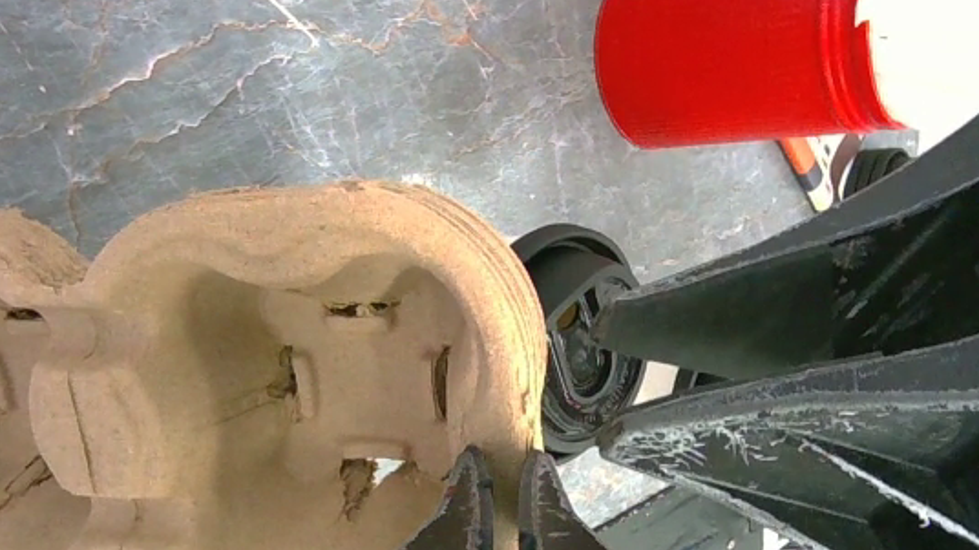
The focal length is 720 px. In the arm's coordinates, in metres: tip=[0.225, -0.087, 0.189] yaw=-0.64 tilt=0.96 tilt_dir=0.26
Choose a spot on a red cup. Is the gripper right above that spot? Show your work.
Red cup: at (733, 41)
Going straight down, the gripper lands at: (370, 415)
Gap right in the picture ≈ 0.231 m
Gap up in the picture ≈ 0.143 m
Picture right, in the arm's axes = (cos(yaw), sin(yaw)) = (cos(-0.64), sin(-0.64)) = (0.802, -0.597)
Picture up, in the arm's axes = (-sin(yaw), cos(yaw)) = (0.597, 0.802)
Move = gap right × picture right + gap up × picture up = 0.231 × (0.802, -0.597) + 0.143 × (0.597, 0.802) = (0.271, -0.023) m
Goal = tip + move = (0.225, -0.087) + (0.271, -0.023) = (0.496, -0.110) m
Length of the move = √(0.271² + (-0.023)²) = 0.272 m
Lined up (within 0.02 m)? 0.272 ≥ 0.02, so no
